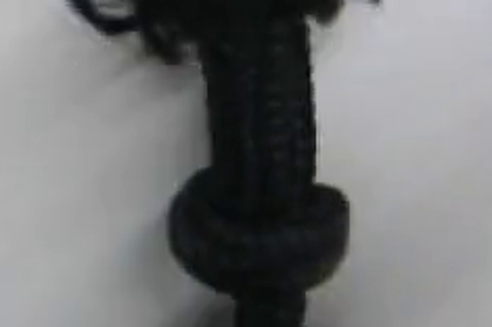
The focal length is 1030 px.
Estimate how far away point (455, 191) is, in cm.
13.2
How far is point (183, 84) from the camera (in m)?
0.130
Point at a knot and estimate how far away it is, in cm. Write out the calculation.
Location: (279, 254)
Opposite edges: (170, 227), (345, 249)
Size in pixels = sqrt((345 - 170)^2 + (249 - 227)^2) = 176 px
True size: about 2.0 cm
Distance = focal length * true size / size in pixels = 1030 * 2.0 / 176 = 11.7 cm
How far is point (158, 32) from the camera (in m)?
0.124
